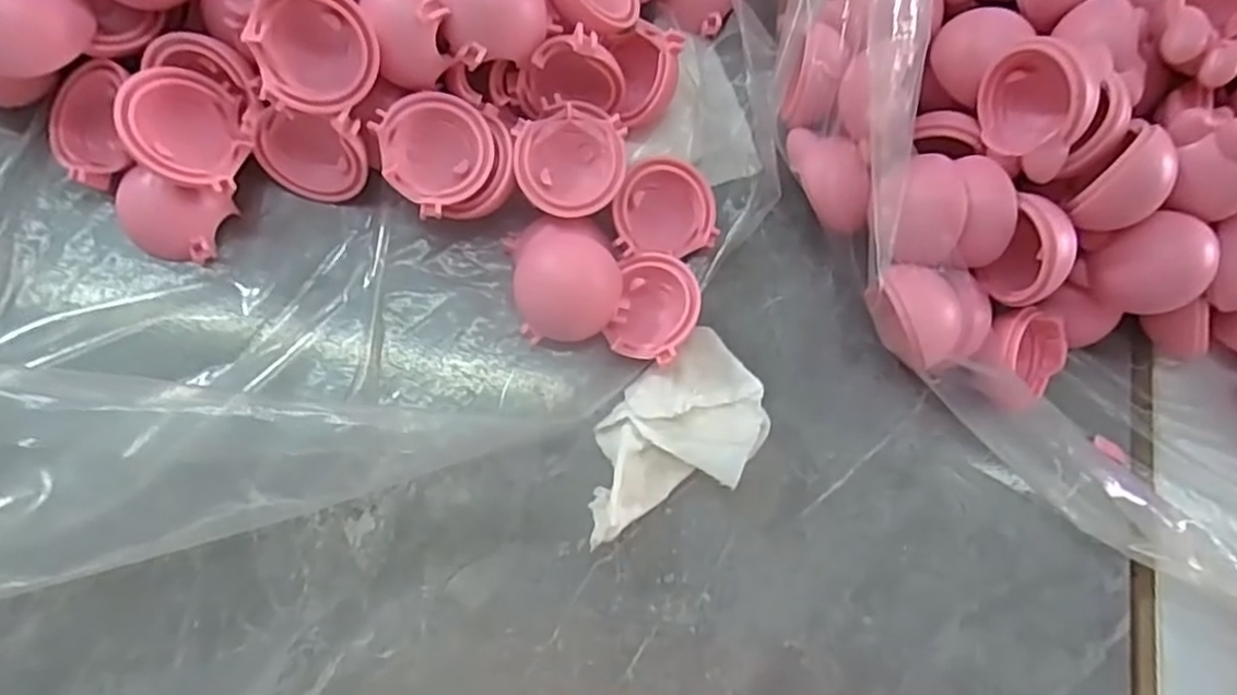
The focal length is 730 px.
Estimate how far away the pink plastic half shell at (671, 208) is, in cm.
20.8
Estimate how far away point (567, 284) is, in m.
0.196
